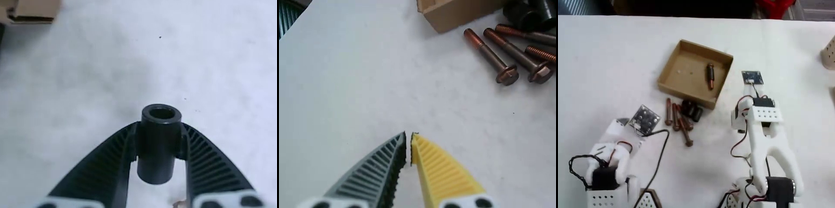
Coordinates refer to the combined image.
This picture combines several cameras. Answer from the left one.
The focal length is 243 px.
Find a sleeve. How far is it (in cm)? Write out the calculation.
Location: (159, 152)
Endpoints: (155, 184), (161, 104)
Size in pixels = √((161 - 155)² + (184 - 104)²) = 80 px
Actual size ≈ 4.1 cm
Distance = focal length · actual size / size in pixels = 243 · 4.1 / 80 = 12.5 cm
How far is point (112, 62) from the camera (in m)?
0.137
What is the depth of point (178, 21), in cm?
12.9
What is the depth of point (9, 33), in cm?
13.4
